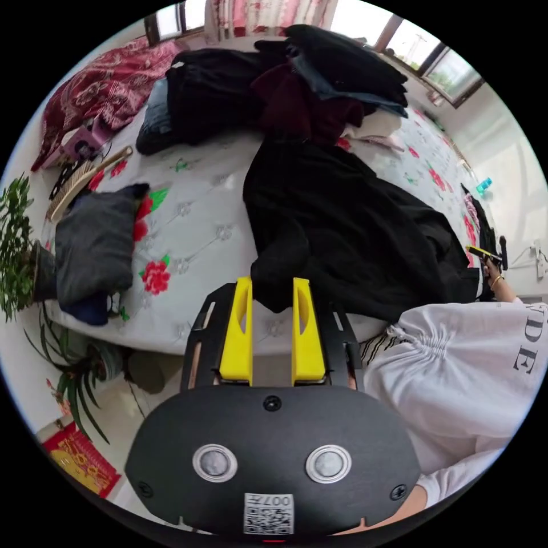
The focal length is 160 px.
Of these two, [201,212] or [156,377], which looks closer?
[201,212]

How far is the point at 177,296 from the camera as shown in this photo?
0.302 meters

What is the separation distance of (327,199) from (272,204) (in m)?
0.122

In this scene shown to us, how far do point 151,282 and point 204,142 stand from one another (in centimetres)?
42.1

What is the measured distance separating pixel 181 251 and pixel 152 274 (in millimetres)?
91

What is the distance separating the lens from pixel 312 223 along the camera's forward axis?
32.4 centimetres

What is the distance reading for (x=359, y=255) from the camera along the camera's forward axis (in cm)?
32.7

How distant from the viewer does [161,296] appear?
0.978 ft

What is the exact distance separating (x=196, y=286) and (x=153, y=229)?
7.38 inches

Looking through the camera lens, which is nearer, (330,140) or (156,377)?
(330,140)

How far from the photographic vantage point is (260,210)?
12.61 inches

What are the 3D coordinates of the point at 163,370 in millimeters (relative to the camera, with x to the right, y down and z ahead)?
(-664, 552, 711)

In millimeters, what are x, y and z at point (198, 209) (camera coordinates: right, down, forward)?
(-180, -158, 328)

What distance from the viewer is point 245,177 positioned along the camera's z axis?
333mm

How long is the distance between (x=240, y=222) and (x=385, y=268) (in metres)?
0.351

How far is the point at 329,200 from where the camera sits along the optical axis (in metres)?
0.317

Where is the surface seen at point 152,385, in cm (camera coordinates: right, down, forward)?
(-73.3, 63.8, 64.4)

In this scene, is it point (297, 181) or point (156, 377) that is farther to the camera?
point (156, 377)

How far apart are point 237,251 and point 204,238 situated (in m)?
0.082

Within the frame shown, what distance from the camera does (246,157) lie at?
354 millimetres

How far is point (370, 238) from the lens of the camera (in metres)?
0.321
